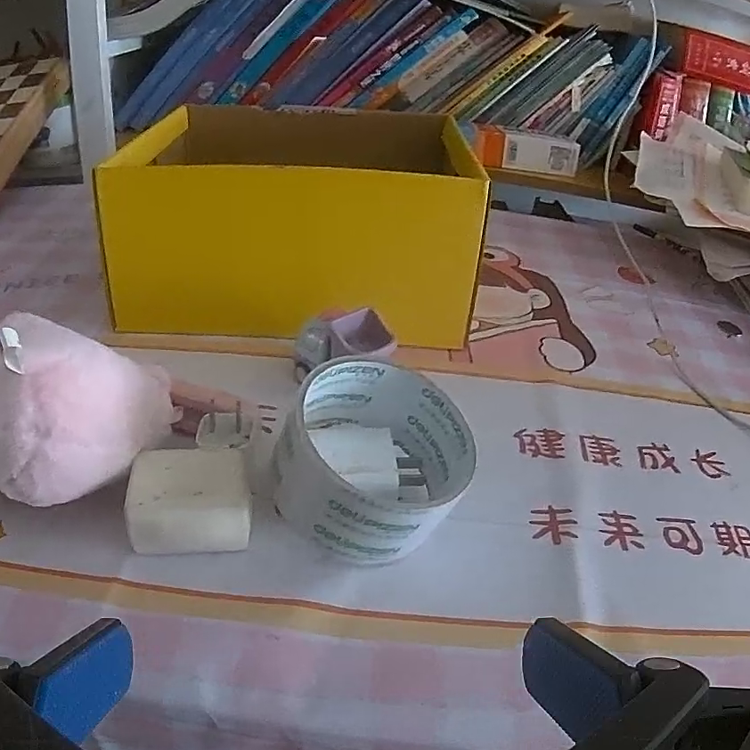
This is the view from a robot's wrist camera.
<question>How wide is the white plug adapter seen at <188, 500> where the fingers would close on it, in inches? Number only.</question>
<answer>2.1</answer>
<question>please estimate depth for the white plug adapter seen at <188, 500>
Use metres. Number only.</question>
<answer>0.275</answer>
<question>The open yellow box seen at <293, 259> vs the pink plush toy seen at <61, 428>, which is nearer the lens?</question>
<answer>pink plush toy</answer>
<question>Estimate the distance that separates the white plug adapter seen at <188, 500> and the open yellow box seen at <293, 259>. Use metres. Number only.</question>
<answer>0.182</answer>
